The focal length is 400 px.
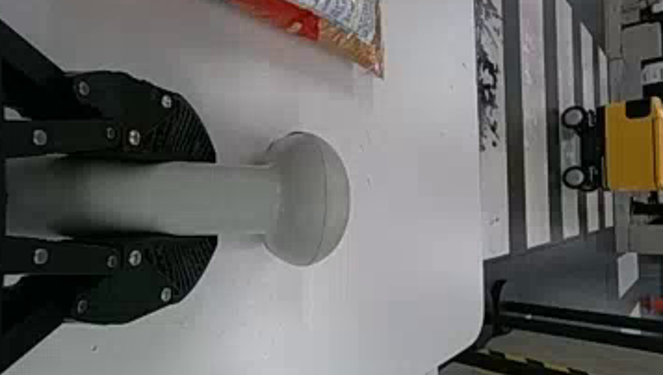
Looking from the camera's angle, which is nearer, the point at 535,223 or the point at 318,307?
the point at 318,307

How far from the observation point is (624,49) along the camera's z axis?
17.386 ft

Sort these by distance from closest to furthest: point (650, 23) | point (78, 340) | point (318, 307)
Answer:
1. point (78, 340)
2. point (318, 307)
3. point (650, 23)

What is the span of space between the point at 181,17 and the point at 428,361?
353 millimetres

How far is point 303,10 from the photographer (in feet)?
0.79

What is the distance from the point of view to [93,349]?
0.598 feet

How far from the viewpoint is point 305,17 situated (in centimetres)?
24.4

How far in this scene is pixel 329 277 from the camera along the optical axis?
0.29 metres

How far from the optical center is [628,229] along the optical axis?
17.187 ft

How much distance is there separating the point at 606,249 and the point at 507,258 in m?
3.14

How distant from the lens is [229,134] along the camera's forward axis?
0.778 ft

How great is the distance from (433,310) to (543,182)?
10.035ft

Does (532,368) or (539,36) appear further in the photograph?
(539,36)

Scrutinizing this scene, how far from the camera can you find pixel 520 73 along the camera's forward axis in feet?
9.15

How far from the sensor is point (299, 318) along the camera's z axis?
0.27 meters

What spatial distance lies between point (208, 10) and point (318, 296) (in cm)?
19.4

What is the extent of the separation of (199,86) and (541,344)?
2.47m

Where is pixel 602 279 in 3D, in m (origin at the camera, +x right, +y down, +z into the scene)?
(3.105, 1.054, 4.482)

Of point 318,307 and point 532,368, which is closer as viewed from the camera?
point 318,307

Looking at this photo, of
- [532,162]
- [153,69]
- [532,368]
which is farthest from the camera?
[532,162]

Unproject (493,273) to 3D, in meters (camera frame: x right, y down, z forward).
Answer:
(0.945, 0.506, 2.319)

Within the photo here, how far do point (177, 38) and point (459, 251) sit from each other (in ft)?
1.14

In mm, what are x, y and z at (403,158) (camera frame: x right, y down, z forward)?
(66, -26, 365)
